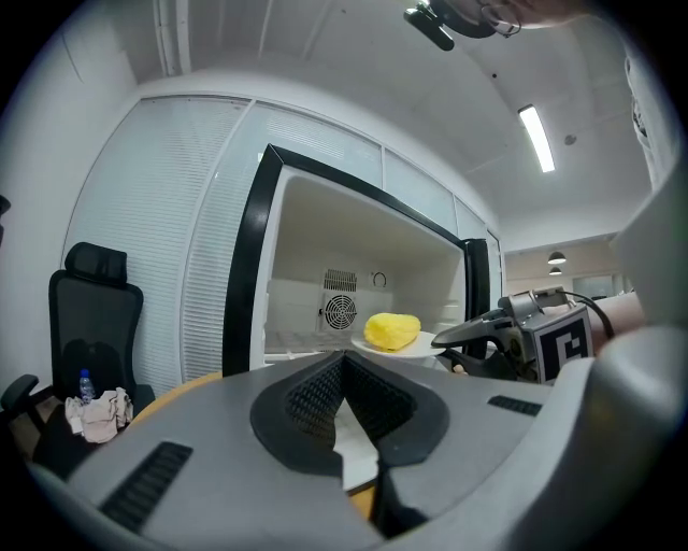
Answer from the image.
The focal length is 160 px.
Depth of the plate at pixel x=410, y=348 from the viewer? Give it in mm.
I'd estimate 198 mm.
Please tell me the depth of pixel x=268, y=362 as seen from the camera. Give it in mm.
160 mm.
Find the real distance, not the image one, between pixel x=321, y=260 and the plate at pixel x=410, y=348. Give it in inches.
That's roughly 9.9 in.
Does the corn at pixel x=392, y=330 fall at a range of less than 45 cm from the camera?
yes
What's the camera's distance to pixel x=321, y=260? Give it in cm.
I'd estimate 36.3 cm.
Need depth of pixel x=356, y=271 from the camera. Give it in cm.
About 40.7 cm from the camera.
